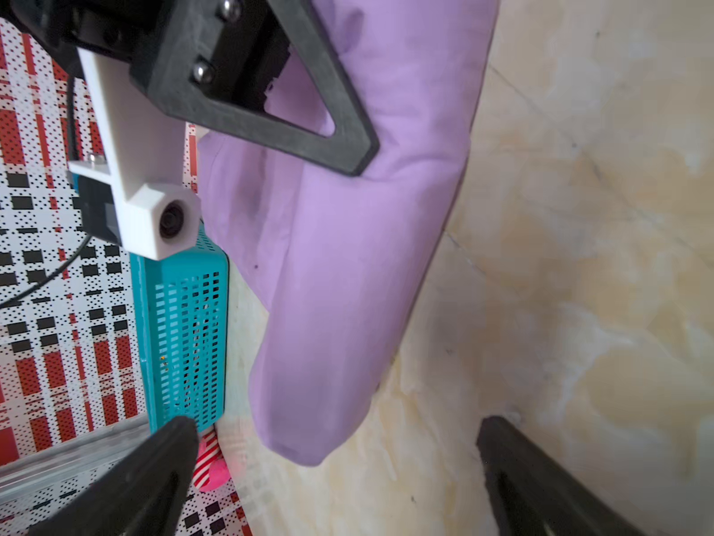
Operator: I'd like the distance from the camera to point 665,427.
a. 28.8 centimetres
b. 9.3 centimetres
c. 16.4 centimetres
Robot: b
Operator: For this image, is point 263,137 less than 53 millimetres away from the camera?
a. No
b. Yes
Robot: a
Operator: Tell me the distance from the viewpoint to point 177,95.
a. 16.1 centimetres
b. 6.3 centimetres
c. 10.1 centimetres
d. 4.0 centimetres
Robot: c
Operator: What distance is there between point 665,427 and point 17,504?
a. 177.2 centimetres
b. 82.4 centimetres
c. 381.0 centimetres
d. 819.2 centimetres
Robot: b
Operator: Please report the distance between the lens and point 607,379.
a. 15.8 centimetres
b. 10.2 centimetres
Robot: b
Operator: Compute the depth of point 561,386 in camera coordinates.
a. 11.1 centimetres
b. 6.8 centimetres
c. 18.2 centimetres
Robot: a
